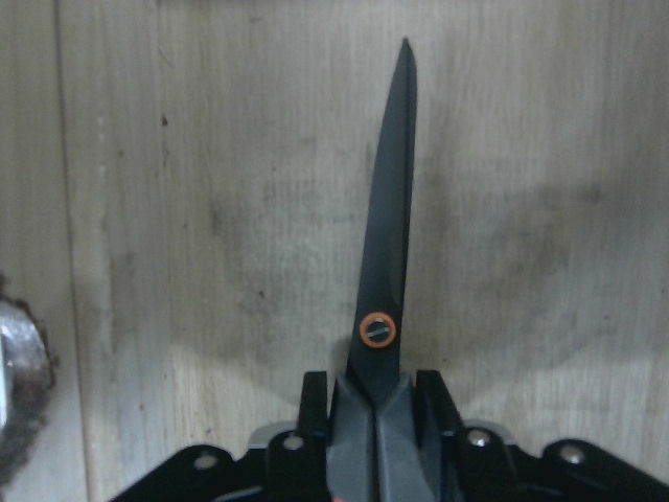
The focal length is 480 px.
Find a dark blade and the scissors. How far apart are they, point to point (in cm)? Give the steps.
Dark blade: pixel (372, 370), depth ≈ 13.7 cm
Scissors: pixel (393, 441), depth ≈ 13.2 cm
Difference in the image plane ≈ 1.9 cm
Depth difference = 13.7 - 13.2 = 0.5 cm
Straight-line distance = √(difference in the image plane² + depth difference²) = √(1.9² + 0.5²) = 2.0 cm
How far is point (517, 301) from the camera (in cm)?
15.2
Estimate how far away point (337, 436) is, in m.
0.133
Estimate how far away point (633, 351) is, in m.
0.153
